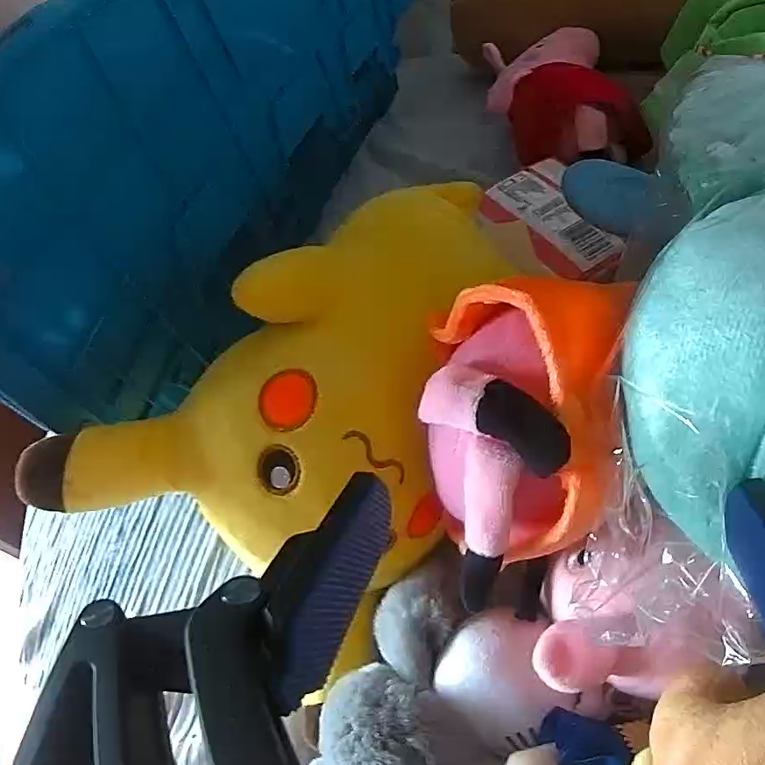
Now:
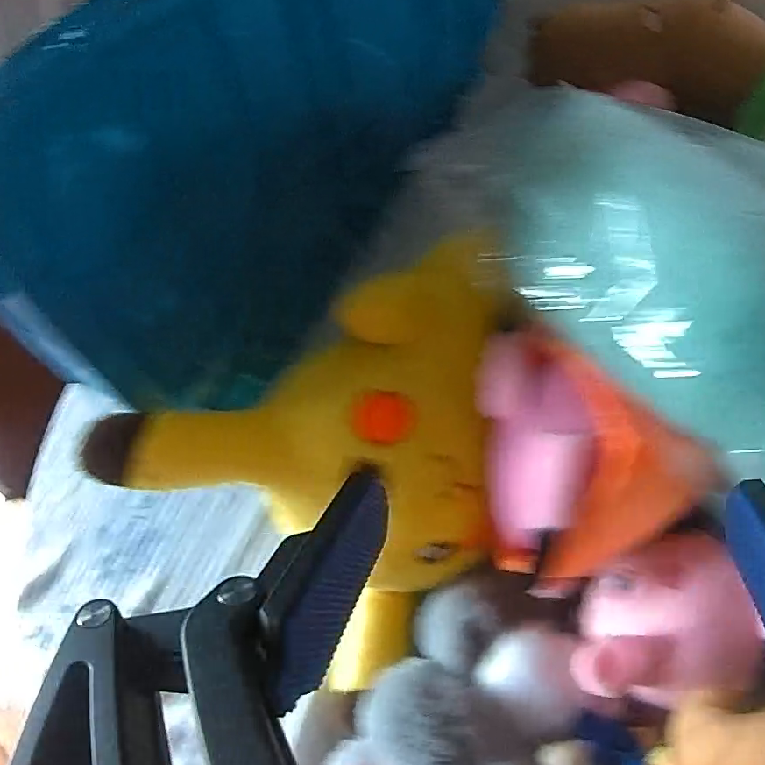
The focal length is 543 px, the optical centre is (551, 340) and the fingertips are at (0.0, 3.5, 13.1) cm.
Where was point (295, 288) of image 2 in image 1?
[218, 290]
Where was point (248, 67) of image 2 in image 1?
[132, 75]
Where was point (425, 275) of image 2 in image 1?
[327, 246]
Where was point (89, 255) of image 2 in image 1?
out of view
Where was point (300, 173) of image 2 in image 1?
[201, 172]
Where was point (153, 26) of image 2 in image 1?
[29, 53]
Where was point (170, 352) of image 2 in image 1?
[88, 369]
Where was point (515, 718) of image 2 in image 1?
[474, 725]
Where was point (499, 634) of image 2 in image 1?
[450, 631]
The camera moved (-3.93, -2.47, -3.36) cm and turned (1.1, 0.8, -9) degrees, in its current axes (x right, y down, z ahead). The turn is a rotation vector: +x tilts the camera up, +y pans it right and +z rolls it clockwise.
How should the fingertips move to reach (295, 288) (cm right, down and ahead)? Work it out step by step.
Match in image 1: (218, 290)
Lens distortion: too large to triangulate
Depth ≈ 32.6 cm
Right of the camera ≈ -16.7 cm
Down from the camera ≈ -3.4 cm
From the fingertips = (right, down, depth) − fingertips = (-16.7, -3.4, 32.6) − (0.0, 3.5, 13.1) = (-16.7, -6.9, 19.5) cm
Between the fingers? no
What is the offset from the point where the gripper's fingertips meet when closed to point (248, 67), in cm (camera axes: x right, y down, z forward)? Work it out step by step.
Match in image 1: (132, 75)
Lens distortion: too large to triangulate
Depth ≈ 22.9 cm
Right of the camera ≈ -16.2 cm
Down from the camera ≈ -14.5 cm
From the fingertips = (right, down, depth) − fingertips = (-16.2, -14.5, 22.9) − (0.0, 3.5, 13.1) = (-16.2, -18.0, 9.8) cm
Between the fingers? no
